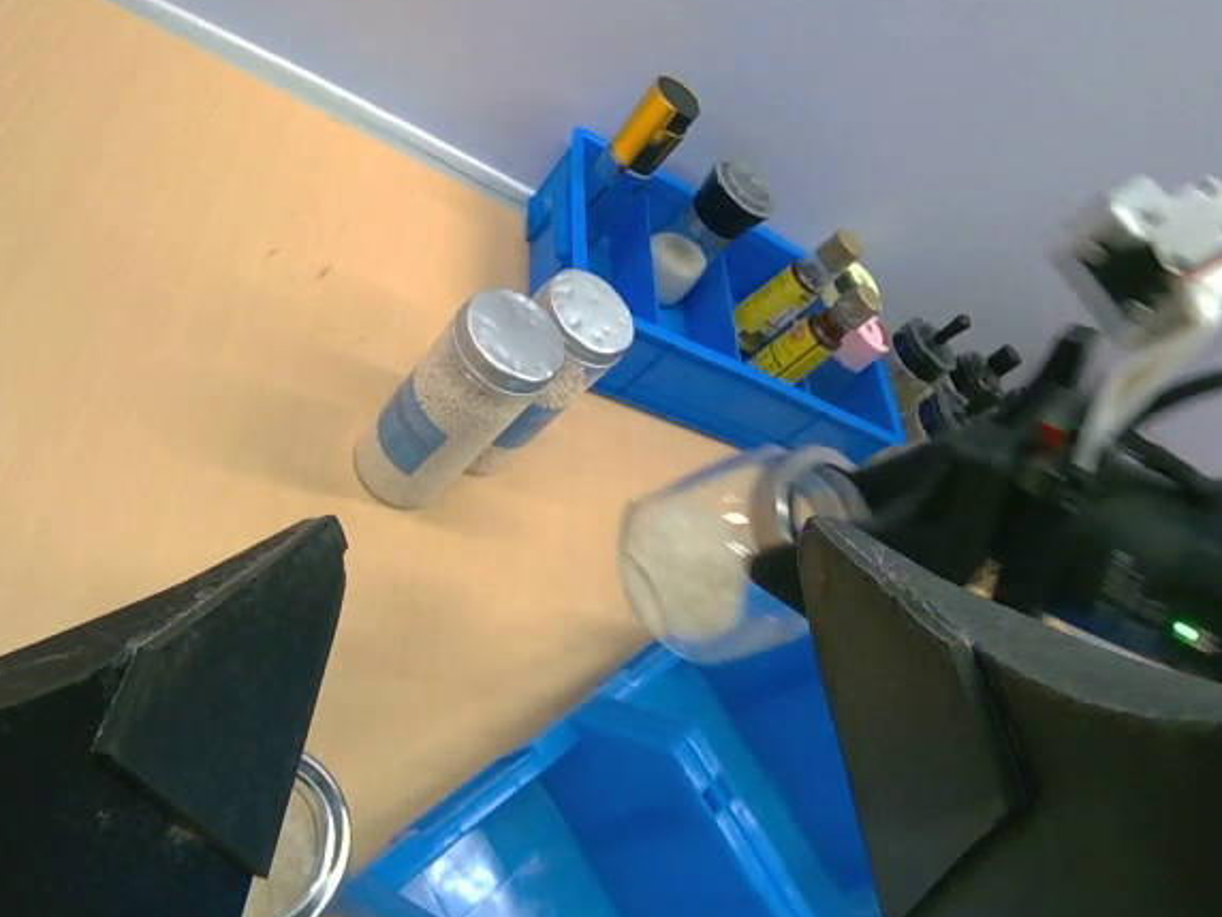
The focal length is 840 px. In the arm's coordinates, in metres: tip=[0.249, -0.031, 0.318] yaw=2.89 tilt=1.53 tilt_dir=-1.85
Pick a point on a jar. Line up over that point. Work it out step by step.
Jar: at (496, 355)
Spot straight below the gripper: (188, 837)
Offset right in the picture ≈ 0.056 m
Offset up in the picture ≈ 0.196 m
Picture right, in the arm's axes = (cos(yaw), sin(yaw)) = (cos(2.89), sin(2.89)) = (-0.969, 0.249)
Picture up, in the arm's axes = (-sin(yaw), cos(yaw)) = (-0.249, -0.969)
Move = offset right × picture right + offset up × picture up = 0.056 × (-0.969, 0.249) + 0.196 × (-0.249, -0.969) = (-0.103, -0.176) m
New position = tip + move = (0.249, -0.031) + (-0.103, -0.176) = (0.146, -0.207) m
Distance to move = √((-0.103)² + (-0.176)²) = 0.204 m
Lined up before the move (within 0.02 m)? 0.204 ≥ 0.02, so no
